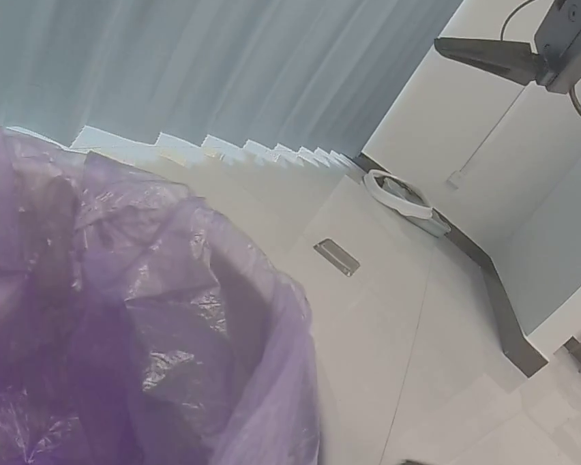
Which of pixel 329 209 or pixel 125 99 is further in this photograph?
pixel 329 209

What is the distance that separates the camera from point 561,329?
0.988m

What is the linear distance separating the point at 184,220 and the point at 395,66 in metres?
1.837

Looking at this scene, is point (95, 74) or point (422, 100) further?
point (422, 100)

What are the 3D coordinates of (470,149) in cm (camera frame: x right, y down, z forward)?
(108.6, -52.4, 202.6)

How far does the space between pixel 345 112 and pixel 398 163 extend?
0.725m

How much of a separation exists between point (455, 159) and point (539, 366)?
140.0cm

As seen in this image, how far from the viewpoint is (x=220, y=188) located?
857 mm

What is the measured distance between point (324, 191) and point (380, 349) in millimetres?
750

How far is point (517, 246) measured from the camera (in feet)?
5.824

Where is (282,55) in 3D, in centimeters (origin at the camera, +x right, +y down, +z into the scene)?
(-1.9, -51.7, 99.4)

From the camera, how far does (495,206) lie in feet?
6.664

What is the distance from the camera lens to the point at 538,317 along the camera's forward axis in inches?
41.77

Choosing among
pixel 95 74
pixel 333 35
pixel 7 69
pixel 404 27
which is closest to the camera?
pixel 7 69

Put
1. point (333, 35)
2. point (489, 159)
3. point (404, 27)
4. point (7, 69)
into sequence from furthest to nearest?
point (489, 159)
point (404, 27)
point (333, 35)
point (7, 69)

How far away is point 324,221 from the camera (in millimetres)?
1057

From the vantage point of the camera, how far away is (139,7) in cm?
56.8

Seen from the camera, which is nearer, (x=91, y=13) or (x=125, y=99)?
(x=91, y=13)

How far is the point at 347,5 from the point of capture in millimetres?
1052

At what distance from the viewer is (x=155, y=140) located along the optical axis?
2.690 feet

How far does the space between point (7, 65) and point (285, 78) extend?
0.801m

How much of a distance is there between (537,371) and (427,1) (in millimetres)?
1623

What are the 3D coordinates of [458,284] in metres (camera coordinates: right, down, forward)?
(0.698, 0.200, 1.378)
